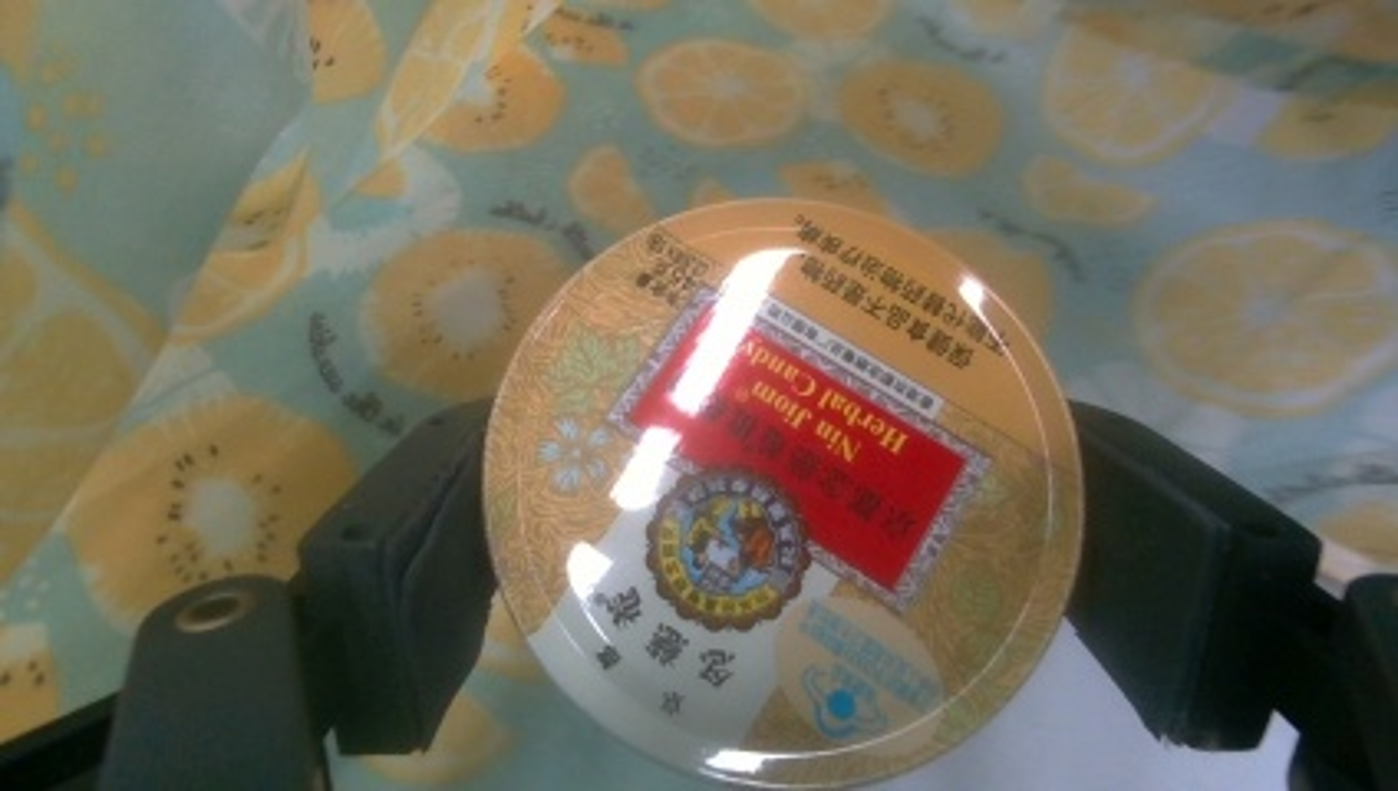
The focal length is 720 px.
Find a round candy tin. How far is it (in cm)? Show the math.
Position in the image: (783, 486)
Edge pixels: (486, 492), (1079, 492)
Size in pixels = 1079 - 486 = 593 px
Real size ≈ 6.2 cm
Depth = focal length · real size / size in pixels = 720 · 6.2 / 593 = 7.5 cm
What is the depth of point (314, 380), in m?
0.15
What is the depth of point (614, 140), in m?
0.19
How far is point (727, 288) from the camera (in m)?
0.08
